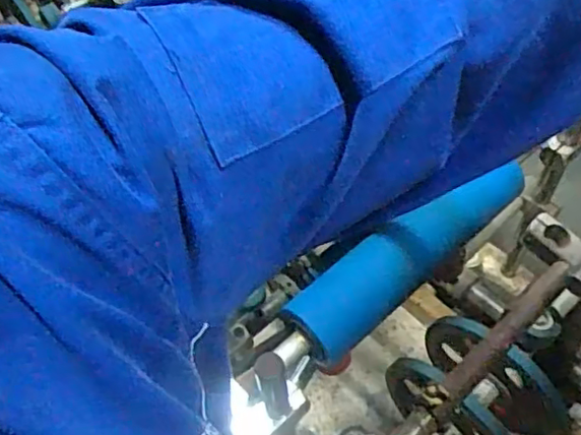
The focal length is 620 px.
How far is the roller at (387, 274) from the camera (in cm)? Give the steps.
Edge pixels: (307, 338), (517, 162)
Actual size ≈ 29.5 cm
Apparent size = √((517 − 307)² + (338 − 162)²) = 274 px
Depth = focal length × actual size / apparent size = 620 × 29.5 / 274 = 66.8 cm
